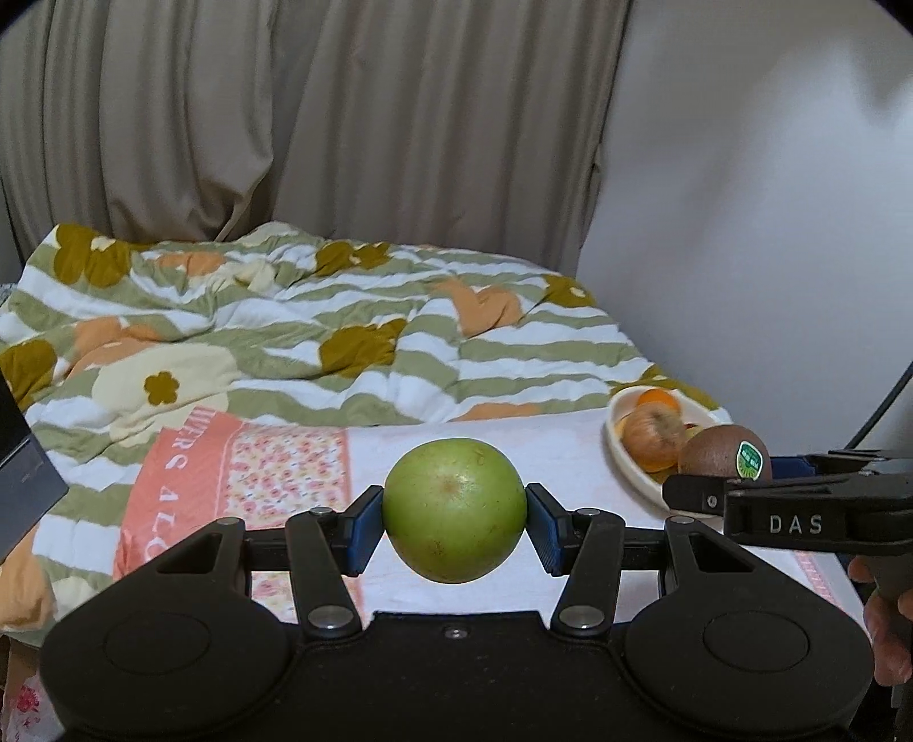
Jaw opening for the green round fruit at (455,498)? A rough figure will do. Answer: 5 cm
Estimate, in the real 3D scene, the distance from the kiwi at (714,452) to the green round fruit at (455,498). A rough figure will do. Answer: 14 cm
